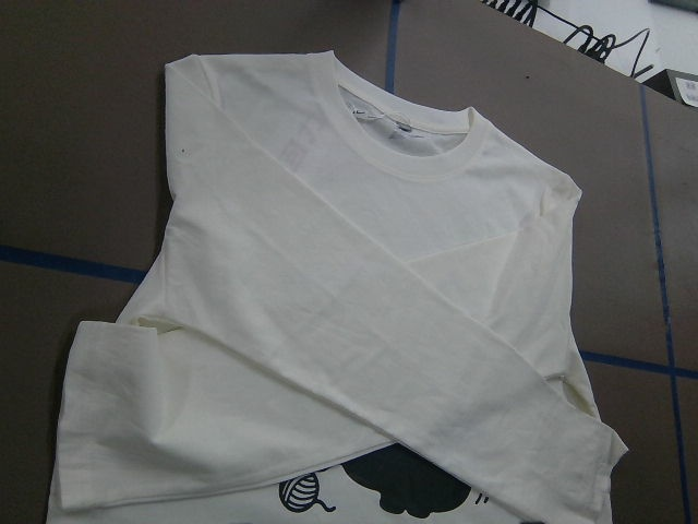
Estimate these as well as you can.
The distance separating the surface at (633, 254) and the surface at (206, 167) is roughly 0.508 meters.
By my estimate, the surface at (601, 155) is 0.634 meters from the camera.
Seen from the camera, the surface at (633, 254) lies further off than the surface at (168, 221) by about 0.239 meters.
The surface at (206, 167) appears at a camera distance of 0.397 meters.
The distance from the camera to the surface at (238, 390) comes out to 0.368 meters.
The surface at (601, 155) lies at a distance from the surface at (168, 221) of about 0.529 meters.
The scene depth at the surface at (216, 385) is 0.362 meters.
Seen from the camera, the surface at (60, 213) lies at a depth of 0.346 meters.
